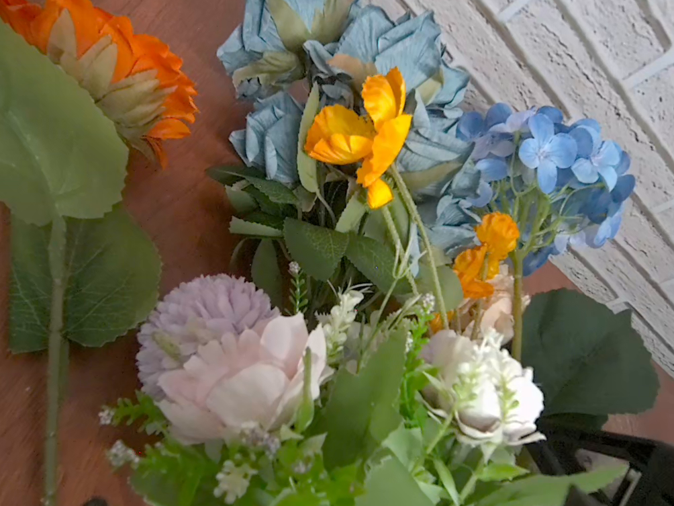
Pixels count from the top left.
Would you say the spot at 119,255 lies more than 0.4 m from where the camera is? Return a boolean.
false
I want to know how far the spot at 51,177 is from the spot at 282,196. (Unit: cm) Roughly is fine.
11 cm or so.
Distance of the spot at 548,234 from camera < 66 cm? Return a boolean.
true
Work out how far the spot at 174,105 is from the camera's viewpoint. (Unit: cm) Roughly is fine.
Approximately 21 cm.
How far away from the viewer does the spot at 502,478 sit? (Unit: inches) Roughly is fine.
That's 7 in.
